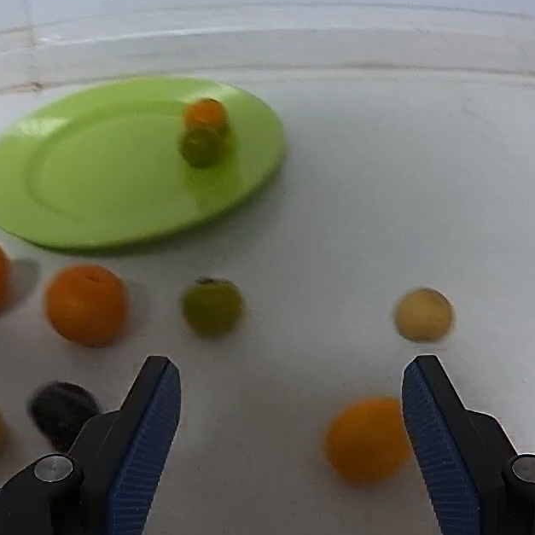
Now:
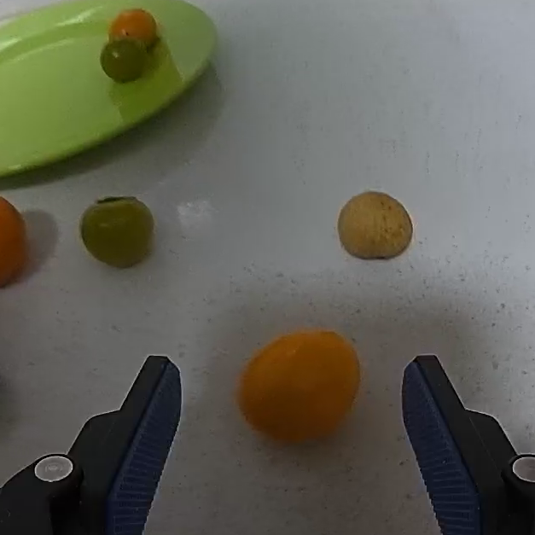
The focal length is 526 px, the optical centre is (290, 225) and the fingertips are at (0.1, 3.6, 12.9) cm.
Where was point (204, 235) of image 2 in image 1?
[281, 316]
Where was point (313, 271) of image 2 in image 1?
[372, 351]
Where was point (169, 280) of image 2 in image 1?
[253, 352]
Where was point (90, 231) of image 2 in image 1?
[190, 306]
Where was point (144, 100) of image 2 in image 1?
[221, 192]
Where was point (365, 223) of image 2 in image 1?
[418, 314]
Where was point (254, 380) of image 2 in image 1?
[321, 437]
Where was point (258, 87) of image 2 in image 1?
[319, 183]
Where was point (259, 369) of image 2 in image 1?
[326, 429]
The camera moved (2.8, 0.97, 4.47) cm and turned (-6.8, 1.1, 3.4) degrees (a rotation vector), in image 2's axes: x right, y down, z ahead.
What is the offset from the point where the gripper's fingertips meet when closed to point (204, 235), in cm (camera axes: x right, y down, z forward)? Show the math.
Match in image 1: (281, 316)
Lens distortion: small
Corrected for the turn = (281, 316) rotated by (6.8, -1.1, -3.4) degrees = (275, 253)
Shift in x = 275 − 204 = 71 px
Pixels from centre = 275 − 290 = -15 px
Depth = (focal length × move right − pixels from centre × move ahead) / shift = (526 × 2.8 − (-15) × 4.47) / 71 = (1472.8 − (-67.05)) / 71 = 1539.85 / 71 = 21.7 cm
Right of the camera = (x − centre x) × depth / focal length = (204 − 290) × 21.7 / 526 = -3.5 cm
Down from the camera = (y − centre y) × depth / focal length = (235 − 225) × 21.7 / 526 = 0.4 cm
From the fingertips = (right, down, depth) − fingertips = (-3.5, 0.4, 21.7) − (0.1, 3.6, 12.9) = (-3.6, -3.2, 8.8) cm
Between the fingers? no
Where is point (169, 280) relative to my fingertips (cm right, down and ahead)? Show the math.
Match in image 1: (253, 352)
Lens distortion: small
Corrected for the turn = (253, 352) rotated by (6.8, -1.1, -3.4) degrees = (249, 290)
Shift in x = 249 − 169 = 80 px
Pixels from centre = 249 − 290 = -41 px
Depth = (focal length × move right − pixels from centre × move ahead) / shift = (526 × 2.8 − (-41) × 4.47) / 80 = (1472.8 − (-183.27)) / 80 = 1656.07 / 80 = 20.7 cm
Right of the camera ≈ -4.9 cm
Down from the camera ≈ 2.2 cm
From the fingertips = (right, down, depth) − fingertips = (-4.9, 2.2, 20.7) − (0.1, 3.6, 12.9) = (-5.0, -1.4, 7.8) cm
Between the fingers? no
